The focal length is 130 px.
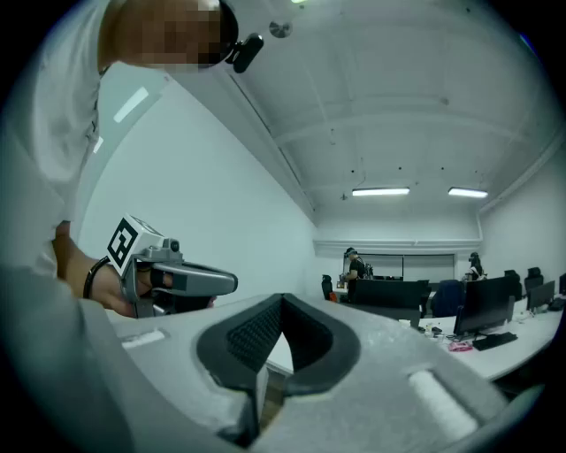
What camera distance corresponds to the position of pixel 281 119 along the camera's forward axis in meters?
2.02

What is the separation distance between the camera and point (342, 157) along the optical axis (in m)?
2.58

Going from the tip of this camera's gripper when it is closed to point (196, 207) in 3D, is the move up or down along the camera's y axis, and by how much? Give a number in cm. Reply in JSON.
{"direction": "up", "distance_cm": 19.2}

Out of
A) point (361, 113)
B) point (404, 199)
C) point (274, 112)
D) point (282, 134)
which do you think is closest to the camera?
point (361, 113)

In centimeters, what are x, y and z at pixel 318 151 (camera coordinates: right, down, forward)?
(73.5, -154.8, 257.3)

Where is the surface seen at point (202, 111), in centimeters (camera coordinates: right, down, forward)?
(-76.5, -107.2, 90.9)

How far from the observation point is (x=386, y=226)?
340.5cm

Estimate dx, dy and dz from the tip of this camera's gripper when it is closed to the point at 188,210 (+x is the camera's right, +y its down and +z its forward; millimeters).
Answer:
(-725, -165, 787)

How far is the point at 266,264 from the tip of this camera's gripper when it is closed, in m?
1.79

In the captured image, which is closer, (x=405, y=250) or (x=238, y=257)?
(x=238, y=257)

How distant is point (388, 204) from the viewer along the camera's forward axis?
3.52m

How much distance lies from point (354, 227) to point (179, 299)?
14.312ft

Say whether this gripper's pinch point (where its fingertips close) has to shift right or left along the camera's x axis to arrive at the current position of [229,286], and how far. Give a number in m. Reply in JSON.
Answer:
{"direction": "left", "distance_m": 0.064}

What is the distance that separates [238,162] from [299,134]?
137.9cm

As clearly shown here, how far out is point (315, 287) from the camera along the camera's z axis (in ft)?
12.82

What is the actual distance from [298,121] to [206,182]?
6.516 feet

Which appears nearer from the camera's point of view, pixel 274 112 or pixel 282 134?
pixel 274 112

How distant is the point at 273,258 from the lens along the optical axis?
197.2cm

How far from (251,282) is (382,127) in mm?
3171

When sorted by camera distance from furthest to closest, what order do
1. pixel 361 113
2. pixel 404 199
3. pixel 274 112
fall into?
pixel 404 199 → pixel 274 112 → pixel 361 113

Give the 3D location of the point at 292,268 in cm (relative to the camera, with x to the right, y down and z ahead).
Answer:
(16.0, 86.1, 253.7)

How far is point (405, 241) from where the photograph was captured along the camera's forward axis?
270.9 centimetres

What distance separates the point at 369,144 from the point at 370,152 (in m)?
0.21

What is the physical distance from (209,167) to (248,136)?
122.5cm

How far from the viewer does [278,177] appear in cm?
266.5

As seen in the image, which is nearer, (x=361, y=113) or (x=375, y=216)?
(x=361, y=113)

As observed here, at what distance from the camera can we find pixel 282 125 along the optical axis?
2.12 meters
